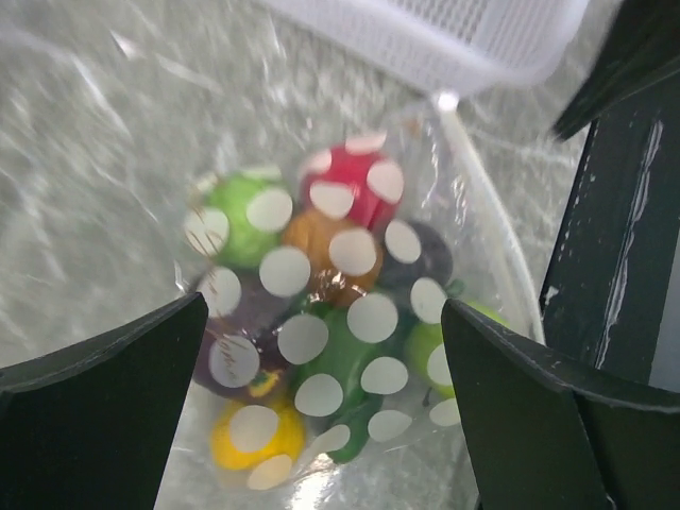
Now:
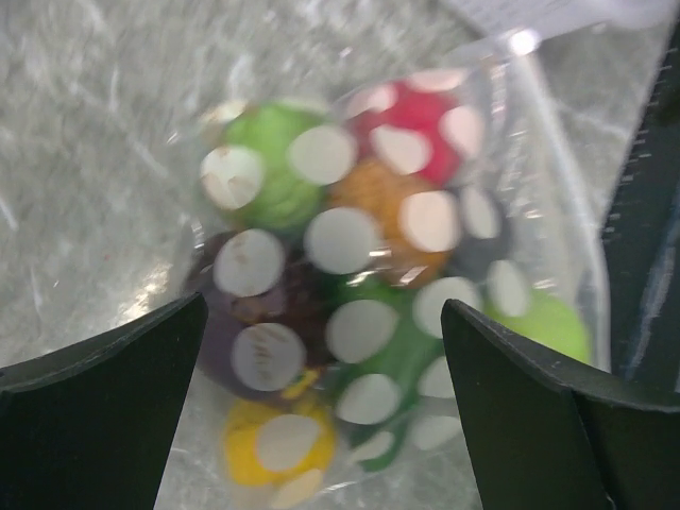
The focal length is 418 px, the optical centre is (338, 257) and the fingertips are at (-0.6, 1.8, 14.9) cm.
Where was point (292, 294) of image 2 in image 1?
[251, 314]
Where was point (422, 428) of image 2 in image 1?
[374, 422]
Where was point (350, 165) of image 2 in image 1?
[291, 215]
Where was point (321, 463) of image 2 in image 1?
[290, 451]
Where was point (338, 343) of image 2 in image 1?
[287, 349]
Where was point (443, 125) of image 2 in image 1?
[368, 178]
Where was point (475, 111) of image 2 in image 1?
[396, 163]
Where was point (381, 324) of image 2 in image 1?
[321, 334]
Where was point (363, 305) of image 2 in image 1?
[304, 320]
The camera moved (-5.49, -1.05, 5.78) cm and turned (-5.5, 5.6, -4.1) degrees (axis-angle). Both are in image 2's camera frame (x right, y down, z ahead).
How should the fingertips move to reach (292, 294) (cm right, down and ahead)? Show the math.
In image 1: (251, 314)
Lens distortion: small
With the camera's turn undone = (251, 314) rotated by (5.5, -5.6, 4.1) degrees = (206, 267)
Parallax in x = 206 - 292 = -86 px
Pixels from centre = 206 - 338 = -132 px
Depth = (focal length * move right - pixels from centre * move ahead) / parallax = (418 * (-5.49) - (-132) * 5.78) / (-86) = (-2294.82 - (-762.96)) / (-86) = -1531.86 / (-86) = 17.8 cm
Right of the camera = (x - centre x) * depth / focal length = (292 - 338) * 17.8 / 418 = -2.0 cm
Down from the camera = (y - centre y) * depth / focal length = (294 - 257) * 17.8 / 418 = 1.6 cm
From the fingertips = (right, down, depth) - fingertips = (-2.0, 1.6, 17.8) - (-0.6, 1.8, 14.9) = (-1.4, -0.2, 2.9) cm
Between the fingers? no
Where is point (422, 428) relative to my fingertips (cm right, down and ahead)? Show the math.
In image 1: (374, 422)
Lens distortion: small
With the camera's turn undone = (374, 422) rotated by (5.5, -5.6, 4.1) degrees = (322, 377)
Parallax in x = 322 - 422 = -100 px
Pixels from centre = 322 - 338 = -16 px
Depth = (focal length * move right - pixels from centre * move ahead) / parallax = (418 * (-5.49) - (-16) * 5.78) / (-100) = (-2294.82 - (-92.48)) / (-100) = -2202.34 / (-100) = 22.0 cm
Right of the camera = (x - centre x) * depth / focal length = (422 - 338) * 22.0 / 418 = 4.4 cm
Down from the camera = (y - centre y) * depth / focal length = (428 - 257) * 22.0 / 418 = 9.0 cm
From the fingertips = (right, down, depth) - fingertips = (4.4, 9.0, 22.0) - (-0.6, 1.8, 14.9) = (5.0, 7.2, 7.1) cm
Between the fingers? no
